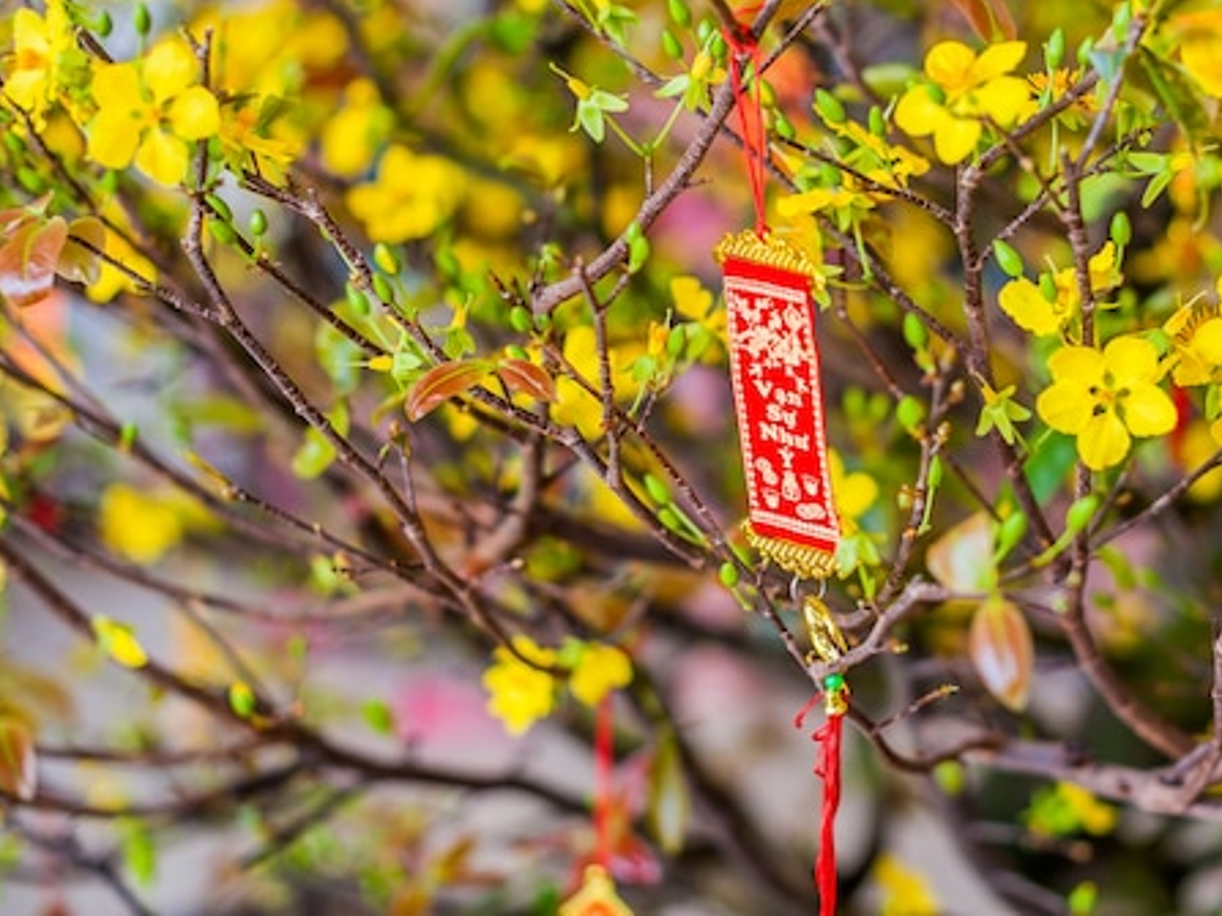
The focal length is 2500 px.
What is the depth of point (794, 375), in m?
0.66
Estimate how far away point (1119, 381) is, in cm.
62.7
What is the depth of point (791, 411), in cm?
65.7
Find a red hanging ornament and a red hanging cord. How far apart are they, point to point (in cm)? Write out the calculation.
Red hanging ornament: pixel (777, 362), depth ≈ 65.6 cm
Red hanging cord: pixel (750, 113), depth ≈ 67.4 cm
Difference across the image ≈ 6.7 cm
Depth difference = 67.4 - 65.6 = 1.8 cm
Total distance = √(difference across the image² + depth difference²) = √(6.7² + 1.8²) = 6.9 cm
